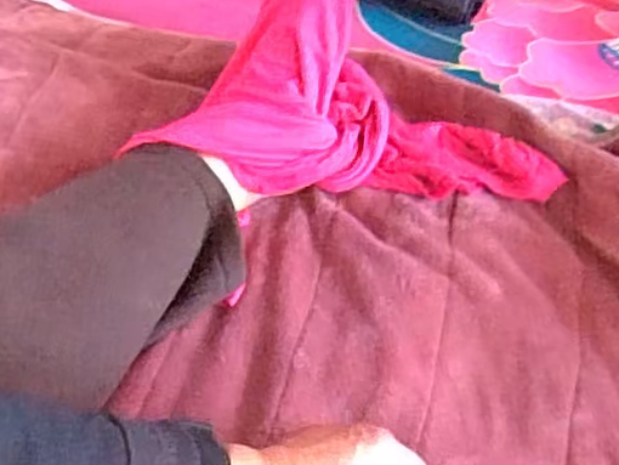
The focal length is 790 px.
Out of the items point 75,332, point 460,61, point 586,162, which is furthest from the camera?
point 460,61

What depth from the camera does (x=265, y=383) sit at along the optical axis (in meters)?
0.543

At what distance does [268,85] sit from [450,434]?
0.290 meters

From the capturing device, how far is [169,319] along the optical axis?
1.854 feet

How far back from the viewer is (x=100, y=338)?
1.665 ft

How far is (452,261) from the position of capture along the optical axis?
60.6 cm

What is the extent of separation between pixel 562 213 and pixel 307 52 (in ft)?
0.781

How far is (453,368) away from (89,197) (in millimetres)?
279

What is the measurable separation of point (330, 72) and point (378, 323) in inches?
8.36

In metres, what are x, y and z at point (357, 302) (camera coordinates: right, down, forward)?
(0.035, 0.051, 0.581)

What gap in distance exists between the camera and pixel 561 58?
2.765 ft

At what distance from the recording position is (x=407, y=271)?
59.6cm

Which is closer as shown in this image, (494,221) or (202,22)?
(494,221)

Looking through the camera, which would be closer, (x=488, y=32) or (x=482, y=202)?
(x=482, y=202)

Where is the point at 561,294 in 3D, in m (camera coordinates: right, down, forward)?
(0.187, 0.045, 0.595)

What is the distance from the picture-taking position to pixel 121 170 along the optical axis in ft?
1.866

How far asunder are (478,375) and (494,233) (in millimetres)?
123

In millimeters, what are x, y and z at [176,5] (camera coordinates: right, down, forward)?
(-153, -262, 891)

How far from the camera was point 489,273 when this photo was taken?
0.602 metres

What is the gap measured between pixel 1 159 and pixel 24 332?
0.226 m

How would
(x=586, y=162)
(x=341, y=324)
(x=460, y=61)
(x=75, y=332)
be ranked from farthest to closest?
(x=460, y=61)
(x=586, y=162)
(x=341, y=324)
(x=75, y=332)

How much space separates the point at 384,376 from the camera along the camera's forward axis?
0.545 m

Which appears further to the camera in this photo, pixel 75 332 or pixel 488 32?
pixel 488 32
